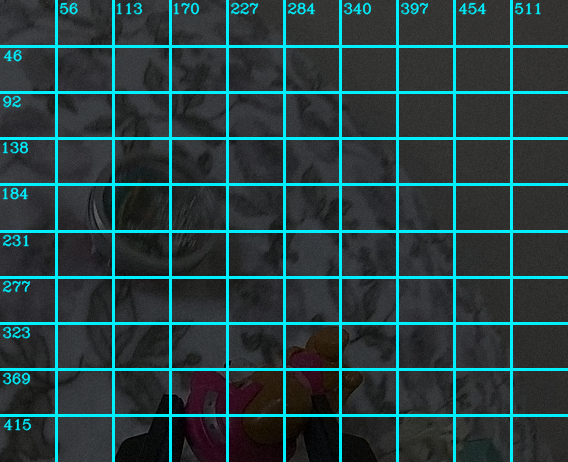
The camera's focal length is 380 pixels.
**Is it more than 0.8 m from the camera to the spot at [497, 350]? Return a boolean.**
false

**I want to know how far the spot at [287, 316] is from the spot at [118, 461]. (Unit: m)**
I'd say 0.172 m.

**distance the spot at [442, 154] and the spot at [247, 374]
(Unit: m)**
Roughly 0.407 m in a straight line.

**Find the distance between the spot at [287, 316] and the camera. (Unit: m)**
Estimated at 0.240 m.

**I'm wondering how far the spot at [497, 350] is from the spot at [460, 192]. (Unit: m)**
approx 0.210 m

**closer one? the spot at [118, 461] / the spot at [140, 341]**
It looks like the spot at [118, 461] is nearer.

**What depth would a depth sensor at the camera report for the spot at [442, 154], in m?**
I'd say 0.432 m.

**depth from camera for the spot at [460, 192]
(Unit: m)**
That's 0.440 m.

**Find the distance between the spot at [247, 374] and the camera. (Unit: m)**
It's roughly 0.112 m from the lens.

